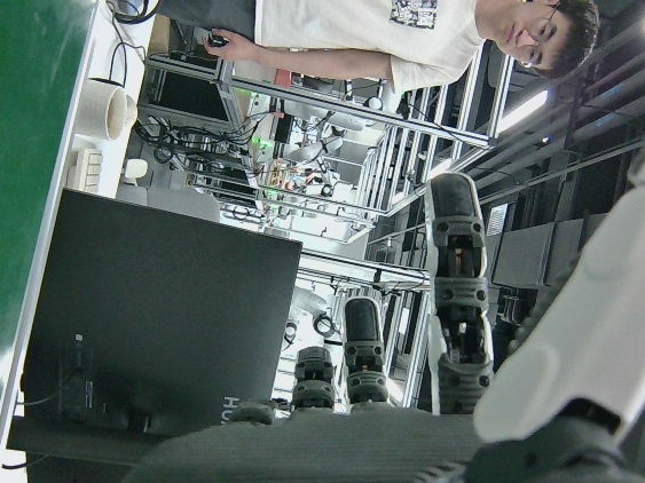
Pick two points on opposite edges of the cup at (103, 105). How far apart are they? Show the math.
True size ≈ 9.0 cm
Edge pixels: (97, 137), (109, 81)
Apparent size = √((109 - 97)² + (137 - 81)²) = 57 px
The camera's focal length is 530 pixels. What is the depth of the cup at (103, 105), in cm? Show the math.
Distance = focal length × true size / apparent size = 530 × 9.0 / 57 = 83.7 cm
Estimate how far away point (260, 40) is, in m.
1.48
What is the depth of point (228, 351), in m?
0.65
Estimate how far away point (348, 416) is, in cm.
10.3
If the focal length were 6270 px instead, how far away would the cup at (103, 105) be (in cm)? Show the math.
Distance = focal length × true size / apparent size = 6270 × 9.0 / 57 = 990.0 cm
